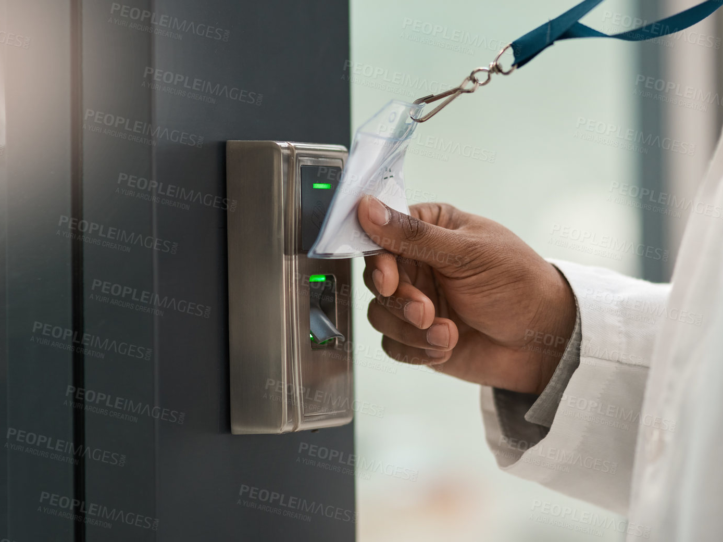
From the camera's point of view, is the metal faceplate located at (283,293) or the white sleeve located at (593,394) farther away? white sleeve
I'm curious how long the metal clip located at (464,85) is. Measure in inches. 2.3
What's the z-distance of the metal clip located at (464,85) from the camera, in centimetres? 42.8
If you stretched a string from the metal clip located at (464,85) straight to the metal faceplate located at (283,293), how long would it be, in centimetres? 13.2
